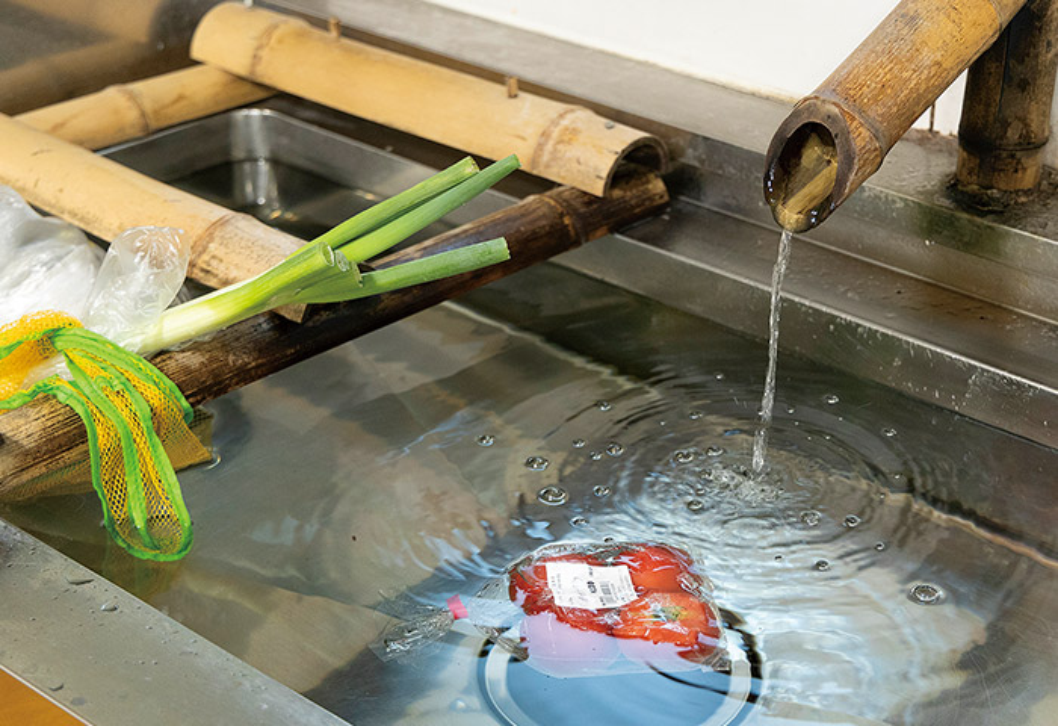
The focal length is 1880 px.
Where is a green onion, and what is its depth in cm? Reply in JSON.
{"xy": [342, 268], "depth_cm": 137.3}
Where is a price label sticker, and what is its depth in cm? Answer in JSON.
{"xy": [590, 586], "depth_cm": 125.6}
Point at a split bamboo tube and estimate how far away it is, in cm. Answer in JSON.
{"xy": [142, 105], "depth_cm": 193.0}
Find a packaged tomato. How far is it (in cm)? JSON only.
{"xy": [590, 611], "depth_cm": 124.0}
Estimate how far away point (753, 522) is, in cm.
135.7
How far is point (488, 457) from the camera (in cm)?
144.3
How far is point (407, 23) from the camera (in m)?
2.021
